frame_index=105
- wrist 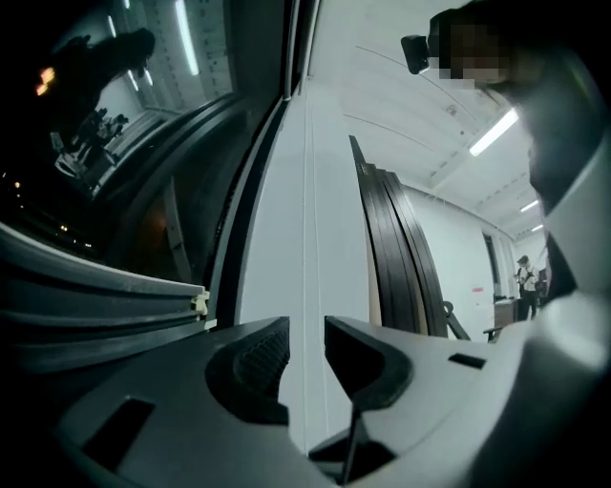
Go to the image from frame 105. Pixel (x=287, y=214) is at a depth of 310 mm.
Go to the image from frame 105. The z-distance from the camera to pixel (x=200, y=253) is 175 mm.
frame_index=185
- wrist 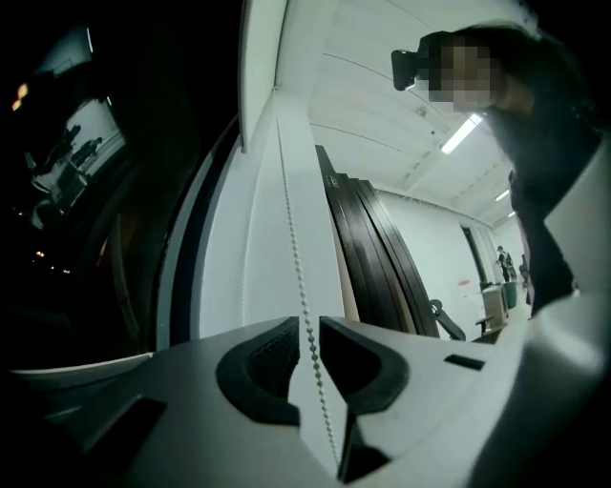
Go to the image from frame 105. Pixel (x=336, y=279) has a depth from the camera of 277 mm.
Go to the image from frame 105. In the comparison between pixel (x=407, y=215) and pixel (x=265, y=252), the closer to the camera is pixel (x=265, y=252).
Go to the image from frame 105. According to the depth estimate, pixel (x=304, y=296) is 258 mm from the camera.
